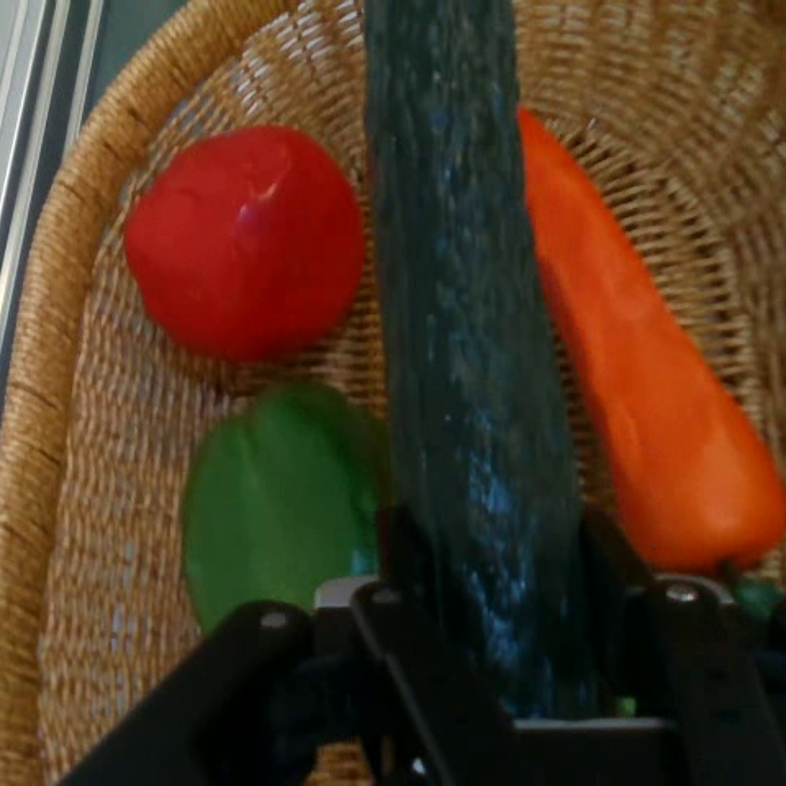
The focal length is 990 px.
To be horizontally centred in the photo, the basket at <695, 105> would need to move left.
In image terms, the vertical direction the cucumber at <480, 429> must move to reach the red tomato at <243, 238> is up.
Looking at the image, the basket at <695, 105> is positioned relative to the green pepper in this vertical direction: up.
